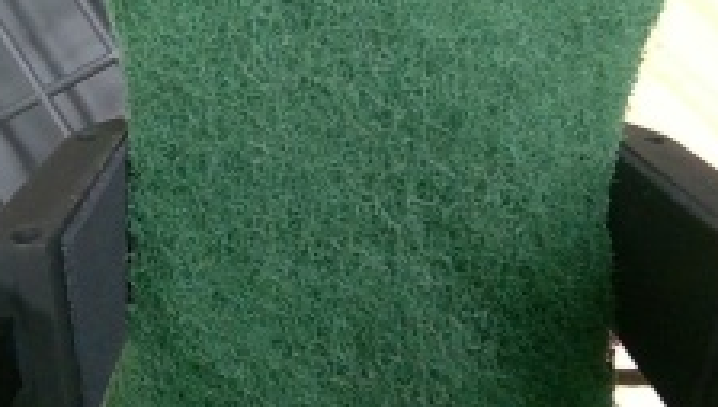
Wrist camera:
In the actual world, the surface at (x=52, y=373) is how far from the surface at (x=674, y=213)? I need it in meters.

0.066 m

Kindly provide the distance between the surface at (x=482, y=354) and the surface at (x=578, y=222). I need it in meters.

0.019 m

what depth is the surface at (x=171, y=280) at
I need it in meters.

0.079 m

Let me know the depth of the surface at (x=674, y=213). I need it in meters.

0.077 m

Depth to the surface at (x=165, y=267), please. I need it in meters.

0.079 m

distance from camera to the surface at (x=52, y=373)? I need it in meters.

0.067 m

Give me the range from the camera to the surface at (x=482, y=354). I need it in meters.

0.080 m

Estimate the camera's range to the surface at (x=578, y=222). I need it in meters.

0.083 m

